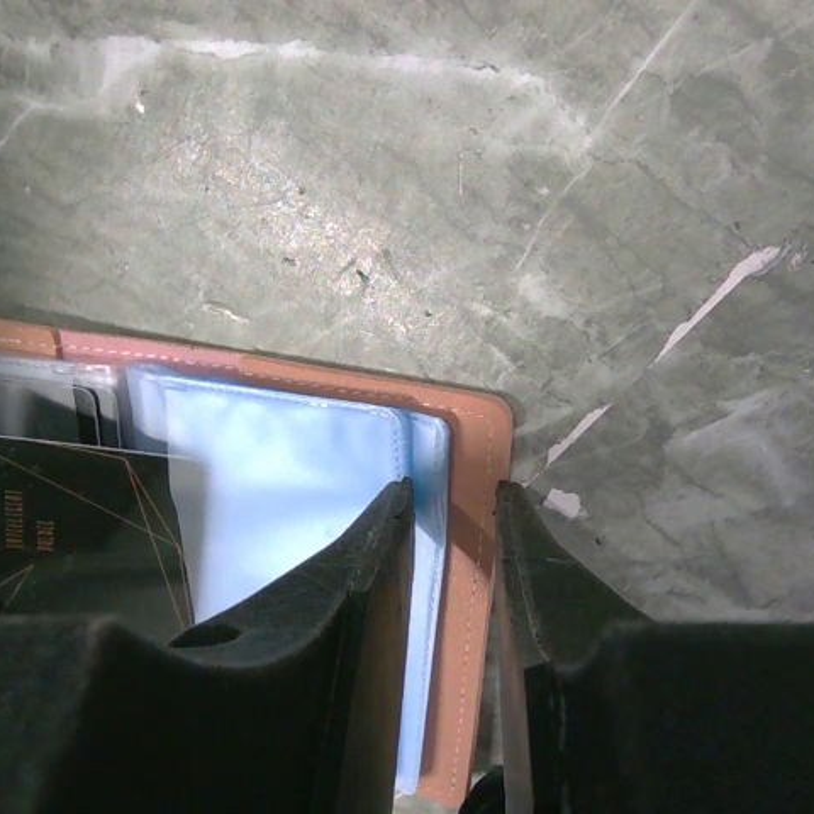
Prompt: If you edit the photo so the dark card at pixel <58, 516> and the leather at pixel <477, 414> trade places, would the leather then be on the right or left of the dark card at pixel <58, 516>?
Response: left

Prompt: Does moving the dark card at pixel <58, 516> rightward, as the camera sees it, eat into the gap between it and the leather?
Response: yes

